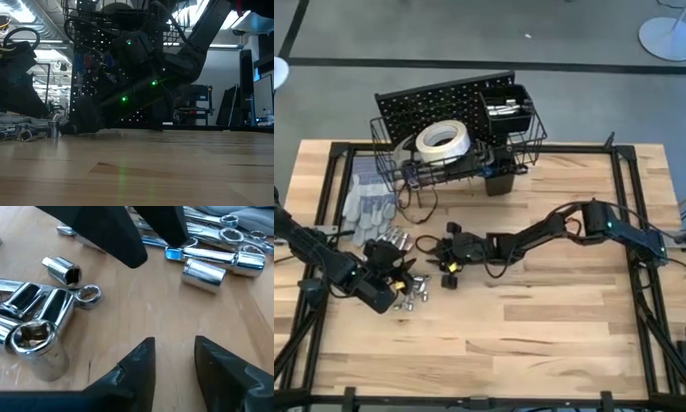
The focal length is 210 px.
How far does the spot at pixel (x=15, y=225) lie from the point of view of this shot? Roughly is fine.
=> 194 millimeters
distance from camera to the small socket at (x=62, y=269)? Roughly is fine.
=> 136 millimeters
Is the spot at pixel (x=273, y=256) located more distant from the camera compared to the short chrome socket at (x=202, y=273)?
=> yes
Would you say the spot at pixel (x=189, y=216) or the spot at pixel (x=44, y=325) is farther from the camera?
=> the spot at pixel (x=189, y=216)
